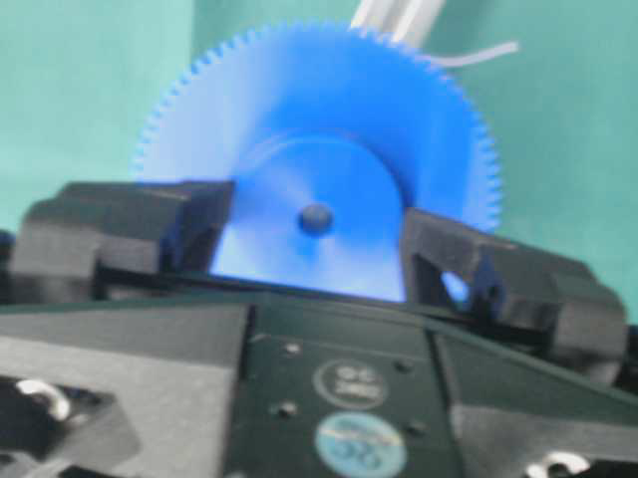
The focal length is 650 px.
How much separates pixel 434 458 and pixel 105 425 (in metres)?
0.051

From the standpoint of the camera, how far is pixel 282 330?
101 mm

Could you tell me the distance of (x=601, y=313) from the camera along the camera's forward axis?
0.124 metres

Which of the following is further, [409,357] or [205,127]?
[205,127]

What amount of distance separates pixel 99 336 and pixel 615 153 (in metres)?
0.252

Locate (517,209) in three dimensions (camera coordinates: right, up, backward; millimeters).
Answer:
(88, 17, -282)

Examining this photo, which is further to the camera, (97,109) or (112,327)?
(97,109)

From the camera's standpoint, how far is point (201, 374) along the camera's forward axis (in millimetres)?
92

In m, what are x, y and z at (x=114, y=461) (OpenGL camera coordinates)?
(-0.030, -0.032, -0.097)

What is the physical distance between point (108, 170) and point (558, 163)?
190 millimetres

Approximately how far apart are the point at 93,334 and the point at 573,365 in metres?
0.087

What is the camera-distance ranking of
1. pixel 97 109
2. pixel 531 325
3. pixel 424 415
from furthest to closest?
pixel 97 109
pixel 531 325
pixel 424 415

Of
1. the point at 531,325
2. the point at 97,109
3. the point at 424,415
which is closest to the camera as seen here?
the point at 424,415

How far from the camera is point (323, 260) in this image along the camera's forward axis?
0.196m

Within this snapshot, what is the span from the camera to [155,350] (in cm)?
9.5

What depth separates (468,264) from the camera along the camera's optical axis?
0.151m

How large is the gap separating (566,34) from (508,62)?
0.089 feet

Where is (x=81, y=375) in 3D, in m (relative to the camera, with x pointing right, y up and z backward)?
(-0.034, -0.018, -0.094)

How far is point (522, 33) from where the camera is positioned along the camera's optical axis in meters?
0.270

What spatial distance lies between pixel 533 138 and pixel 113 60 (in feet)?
0.580

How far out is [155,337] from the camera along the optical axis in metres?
0.097

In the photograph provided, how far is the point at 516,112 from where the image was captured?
0.908ft

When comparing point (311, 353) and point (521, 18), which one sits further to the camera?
point (521, 18)
